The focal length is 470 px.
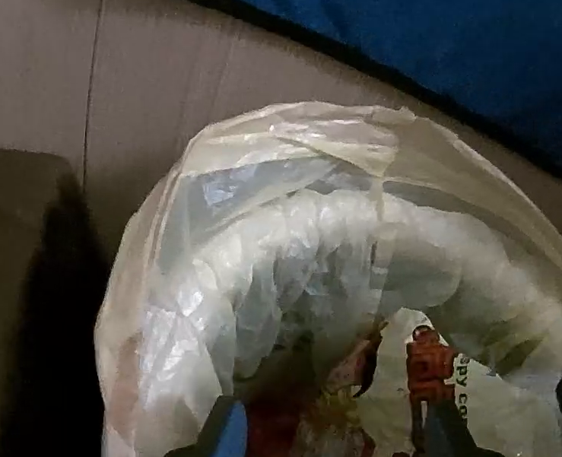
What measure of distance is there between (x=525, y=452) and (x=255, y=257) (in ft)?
0.409

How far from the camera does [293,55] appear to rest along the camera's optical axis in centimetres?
21.9

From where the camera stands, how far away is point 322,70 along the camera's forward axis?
22.5 cm

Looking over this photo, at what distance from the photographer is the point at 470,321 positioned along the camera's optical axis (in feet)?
0.755

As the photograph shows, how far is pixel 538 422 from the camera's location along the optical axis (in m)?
0.140

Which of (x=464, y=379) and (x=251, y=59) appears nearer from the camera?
(x=464, y=379)

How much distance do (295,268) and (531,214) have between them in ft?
0.428

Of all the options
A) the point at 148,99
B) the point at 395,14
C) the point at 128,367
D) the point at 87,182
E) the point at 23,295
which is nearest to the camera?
the point at 128,367

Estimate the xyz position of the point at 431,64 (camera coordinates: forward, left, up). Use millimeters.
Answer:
(221, -74, 86)

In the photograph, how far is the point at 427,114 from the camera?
0.251 metres

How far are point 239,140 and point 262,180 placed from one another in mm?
21

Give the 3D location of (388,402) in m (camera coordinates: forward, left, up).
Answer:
(0.175, -0.043, -0.070)

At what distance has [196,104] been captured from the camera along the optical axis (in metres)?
0.230

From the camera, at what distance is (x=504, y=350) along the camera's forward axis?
22.2cm

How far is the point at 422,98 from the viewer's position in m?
0.239

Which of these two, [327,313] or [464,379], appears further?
[327,313]

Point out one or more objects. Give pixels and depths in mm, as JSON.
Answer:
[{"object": "translucent plastic bag", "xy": [408, 244], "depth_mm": 229}]

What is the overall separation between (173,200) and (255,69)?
10.4 cm
